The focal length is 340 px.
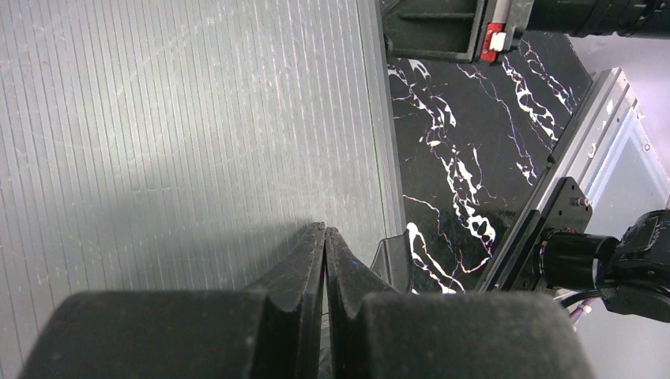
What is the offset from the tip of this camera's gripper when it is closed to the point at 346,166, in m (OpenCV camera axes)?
(0.011, -0.030, 0.010)

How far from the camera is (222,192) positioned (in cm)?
13.2

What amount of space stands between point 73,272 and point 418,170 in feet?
0.856

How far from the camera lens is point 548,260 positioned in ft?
1.187

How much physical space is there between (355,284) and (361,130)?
9.8 cm

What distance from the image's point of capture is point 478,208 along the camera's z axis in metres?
0.343

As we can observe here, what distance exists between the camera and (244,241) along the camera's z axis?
13.6 cm

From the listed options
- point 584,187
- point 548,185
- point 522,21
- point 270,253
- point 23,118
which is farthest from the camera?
point 584,187

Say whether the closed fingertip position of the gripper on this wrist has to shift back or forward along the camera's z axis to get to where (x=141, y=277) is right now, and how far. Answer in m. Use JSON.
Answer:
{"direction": "back", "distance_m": 0.032}

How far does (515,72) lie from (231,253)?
0.373 metres

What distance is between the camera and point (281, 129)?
0.144 metres

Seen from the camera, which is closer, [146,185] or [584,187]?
[146,185]

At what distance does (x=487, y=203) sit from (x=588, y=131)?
0.709ft

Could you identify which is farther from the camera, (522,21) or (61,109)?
(522,21)

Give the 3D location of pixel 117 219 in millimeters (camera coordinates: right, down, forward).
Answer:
(-72, 9, 115)

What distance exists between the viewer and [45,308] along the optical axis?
0.106 metres

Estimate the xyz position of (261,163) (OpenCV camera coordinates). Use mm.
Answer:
(-28, -12, 140)

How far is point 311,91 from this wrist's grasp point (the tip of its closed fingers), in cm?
6.3

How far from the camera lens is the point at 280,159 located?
144mm

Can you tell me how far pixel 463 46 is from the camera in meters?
0.205

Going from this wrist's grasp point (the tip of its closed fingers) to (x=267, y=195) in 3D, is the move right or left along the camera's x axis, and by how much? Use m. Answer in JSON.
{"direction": "left", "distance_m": 0.023}

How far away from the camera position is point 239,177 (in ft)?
0.444

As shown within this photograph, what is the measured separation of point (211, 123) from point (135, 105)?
0.026m

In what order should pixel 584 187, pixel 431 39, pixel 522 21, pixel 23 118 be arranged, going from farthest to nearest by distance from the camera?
pixel 584 187, pixel 431 39, pixel 522 21, pixel 23 118

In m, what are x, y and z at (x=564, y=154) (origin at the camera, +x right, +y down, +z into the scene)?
(0.289, -0.047, 0.414)

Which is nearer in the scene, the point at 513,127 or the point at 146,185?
the point at 146,185

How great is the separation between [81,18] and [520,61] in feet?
1.325
